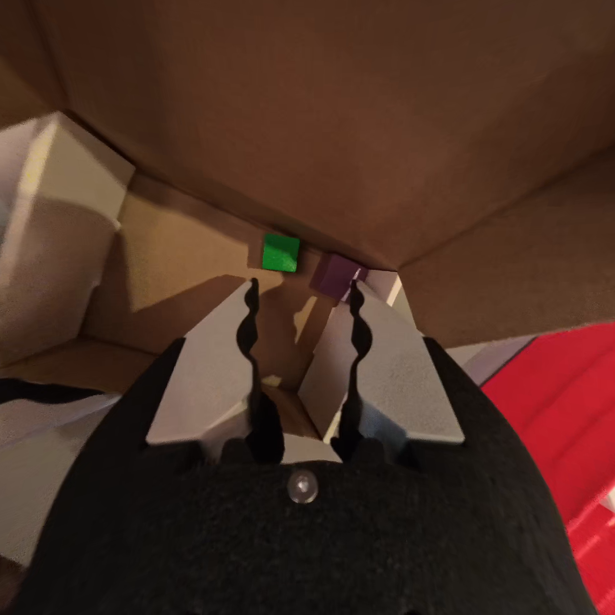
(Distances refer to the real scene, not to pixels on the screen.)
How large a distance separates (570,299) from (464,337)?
32 mm

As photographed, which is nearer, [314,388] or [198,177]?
[198,177]

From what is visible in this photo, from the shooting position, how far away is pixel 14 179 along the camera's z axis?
0.128 meters

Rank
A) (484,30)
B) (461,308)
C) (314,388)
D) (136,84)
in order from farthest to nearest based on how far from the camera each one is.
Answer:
(314,388) → (461,308) → (136,84) → (484,30)

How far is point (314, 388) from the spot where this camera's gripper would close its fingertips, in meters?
0.070

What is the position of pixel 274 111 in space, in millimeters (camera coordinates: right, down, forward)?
(-10, -57, 75)

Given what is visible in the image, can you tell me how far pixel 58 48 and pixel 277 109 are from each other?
60 millimetres

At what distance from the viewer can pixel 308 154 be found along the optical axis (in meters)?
0.086

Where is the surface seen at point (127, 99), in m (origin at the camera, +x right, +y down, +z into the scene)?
(-0.056, -0.065, 0.081)

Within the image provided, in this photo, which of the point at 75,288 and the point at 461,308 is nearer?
the point at 461,308

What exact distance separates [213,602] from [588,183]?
0.397 ft

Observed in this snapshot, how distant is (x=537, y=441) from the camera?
0.179 m

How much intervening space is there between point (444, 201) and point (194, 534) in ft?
0.368

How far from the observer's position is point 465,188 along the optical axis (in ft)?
0.279

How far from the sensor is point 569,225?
0.071 meters

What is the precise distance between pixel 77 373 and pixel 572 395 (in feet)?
1.006

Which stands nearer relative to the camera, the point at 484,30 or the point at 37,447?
the point at 484,30

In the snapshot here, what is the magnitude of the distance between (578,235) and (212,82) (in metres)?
0.108

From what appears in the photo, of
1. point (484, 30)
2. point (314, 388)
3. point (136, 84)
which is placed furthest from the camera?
point (314, 388)

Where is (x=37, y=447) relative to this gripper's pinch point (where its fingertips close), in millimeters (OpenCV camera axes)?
(-161, 99, 2)

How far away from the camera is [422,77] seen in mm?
61

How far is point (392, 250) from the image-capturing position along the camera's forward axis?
12.2 centimetres

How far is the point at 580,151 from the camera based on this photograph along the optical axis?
0.069 metres

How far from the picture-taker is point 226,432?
0.067 meters

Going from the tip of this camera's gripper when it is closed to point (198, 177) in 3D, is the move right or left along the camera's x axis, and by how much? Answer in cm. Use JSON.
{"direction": "left", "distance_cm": 4.7}

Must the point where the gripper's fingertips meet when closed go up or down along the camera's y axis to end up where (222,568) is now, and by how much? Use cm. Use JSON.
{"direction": "down", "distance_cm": 5.6}

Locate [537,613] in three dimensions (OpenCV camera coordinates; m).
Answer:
(0.032, 0.043, 0.036)
